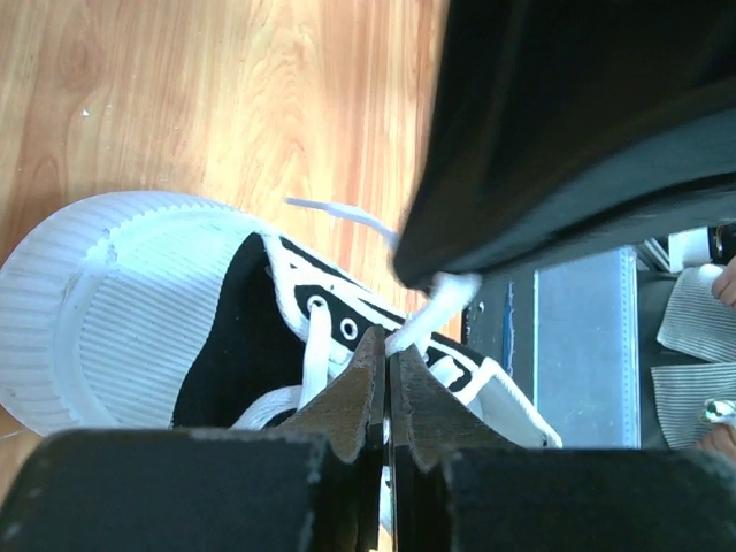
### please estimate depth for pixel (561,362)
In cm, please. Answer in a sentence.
Looking through the camera, pixel (561,362) is about 50.6 cm away.

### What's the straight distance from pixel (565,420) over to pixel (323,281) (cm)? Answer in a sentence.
The Euclidean distance from pixel (565,420) to pixel (323,281) measures 41.0 cm.

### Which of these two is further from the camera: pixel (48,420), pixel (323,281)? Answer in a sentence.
Of pixel (48,420) and pixel (323,281), the more distant from the viewpoint is pixel (323,281).

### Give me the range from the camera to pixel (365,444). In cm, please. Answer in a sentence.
The picture puts pixel (365,444) at a depth of 7.0 cm.

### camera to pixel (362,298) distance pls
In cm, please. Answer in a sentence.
Pixel (362,298) sits 20.3 cm from the camera.

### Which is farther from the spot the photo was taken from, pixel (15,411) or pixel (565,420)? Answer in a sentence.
Comparing how far pixel (15,411) and pixel (565,420) are from the camera, the farther is pixel (565,420).

